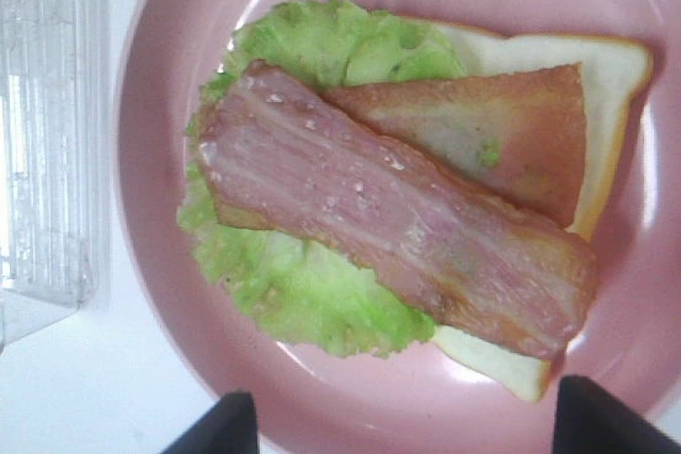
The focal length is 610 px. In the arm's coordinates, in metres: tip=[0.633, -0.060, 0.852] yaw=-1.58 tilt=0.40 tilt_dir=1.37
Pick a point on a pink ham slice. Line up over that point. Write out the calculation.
Pink ham slice: pixel (288, 165)
Where the gripper would land: (478, 313)
Gap right in the picture ≈ -0.066 m
Gap up in the picture ≈ 0.039 m
Picture right, in the arm's axes = (cos(yaw), sin(yaw)) = (cos(-1.58), sin(-1.58)) = (-0.009, -1.000)
Picture up, in the arm's axes = (-sin(yaw), cos(yaw)) = (1.000, -0.009)
Move = gap right · picture right + gap up · picture up = -0.066 · (-0.009, -1.000) + 0.039 · (1.000, -0.009) = (0.040, 0.066) m
Target = tip + move = (0.633, -0.060) + (0.040, 0.066) = (0.673, 0.006) m
Distance to move = √(0.040² + 0.066²) = 0.077 m
Already lined up (within 0.02 m)? 0.077 ≥ 0.02, so no
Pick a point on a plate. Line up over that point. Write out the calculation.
Plate: pixel (411, 423)
Where the gripper would land: (478, 313)
Gap right in the picture ≈ -0.027 m
Gap up in the picture ≈ -0.054 m
Picture right, in the arm's axes = (cos(yaw), sin(yaw)) = (cos(-1.58), sin(-1.58)) = (-0.009, -1.000)
Picture up, in the arm's axes = (-sin(yaw), cos(yaw)) = (1.000, -0.009)
Move = gap right · picture right + gap up · picture up = -0.027 · (-0.009, -1.000) + (-0.054) · (1.000, -0.009) = (-0.054, 0.027) m
Target = tip + move = (0.633, -0.060) + (-0.054, 0.027) = (0.579, -0.033) m
Distance to move = √((-0.054)² + 0.027²) = 0.060 m
Already lined up (within 0.02 m)? 0.060 ≥ 0.02, so no
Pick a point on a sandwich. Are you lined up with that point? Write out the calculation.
Sandwich: pixel (376, 206)
Where the gripper would land: (478, 313)
Gap right in the picture ≈ -0.035 m
Gap up in the picture ≈ 0.029 m
Picture right, in the arm's axes = (cos(yaw), sin(yaw)) = (cos(-1.58), sin(-1.58)) = (-0.009, -1.000)
Picture up, in the arm's axes = (-sin(yaw), cos(yaw)) = (1.000, -0.009)
Move = gap right · picture right + gap up · picture up = -0.035 · (-0.009, -1.000) + 0.029 · (1.000, -0.009) = (0.029, 0.035) m
Target = tip + move = (0.633, -0.060) + (0.029, 0.035) = (0.662, -0.025) m
Distance to move = √(0.029² + 0.035²) = 0.045 m
Lined up (within 0.02 m)? 0.045 ≥ 0.02, so no
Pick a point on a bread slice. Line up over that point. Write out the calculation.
Bread slice: pixel (617, 64)
Where the gripper would land: (478, 313)
Gap right in the picture ≈ 0.030 m
Gap up in the picture ≈ 0.070 m
Picture right, in the arm's axes = (cos(yaw), sin(yaw)) = (cos(-1.58), sin(-1.58)) = (-0.009, -1.000)
Picture up, in the arm's axes = (-sin(yaw), cos(yaw)) = (1.000, -0.009)
Move = gap right · picture right + gap up · picture up = 0.030 · (-0.009, -1.000) + 0.070 · (1.000, -0.009) = (0.070, -0.031) m
Target = tip + move = (0.633, -0.060) + (0.070, -0.031) = (0.703, -0.091) m
Distance to move = √(0.070² + (-0.031)²) = 0.077 m
Already lined up (within 0.02 m)? 0.077 ≥ 0.02, so no
